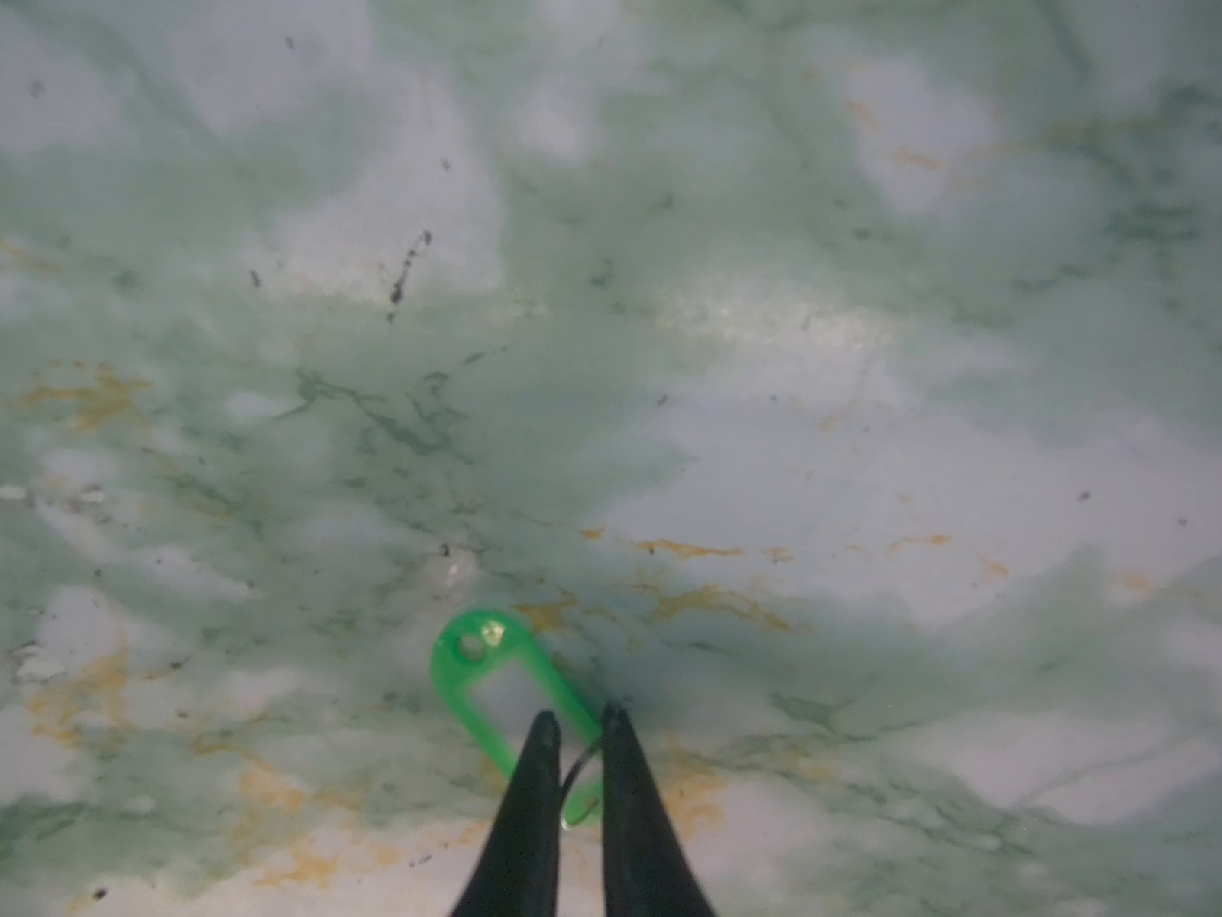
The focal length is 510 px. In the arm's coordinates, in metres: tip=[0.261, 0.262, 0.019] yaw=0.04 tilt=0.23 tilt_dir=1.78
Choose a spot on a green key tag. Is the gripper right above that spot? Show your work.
Green key tag: at (498, 682)
Going straight down, the gripper lands at: (570, 705)
Gap right in the image ≈ -0.015 m
Gap up in the image ≈ 0.005 m
Image right, in the arm's axes = (cos(yaw), sin(yaw)) = (cos(0.04), sin(0.04)) = (0.999, 0.040)
Image up, in the arm's axes = (-sin(yaw), cos(yaw)) = (-0.040, 0.999)
Move = gap right * image right + gap up * image up = -0.015 * (0.999, 0.040) + 0.005 * (-0.040, 0.999) = (-0.015, 0.004) m
New position = tip + move = (0.261, 0.262) + (-0.015, 0.004) = (0.246, 0.266) m
Length of the move = sqrt((-0.015)^2 + 0.004^2) = 0.016 m
Lined up (within 0.02 m)? 0.016 < 0.02, so yes
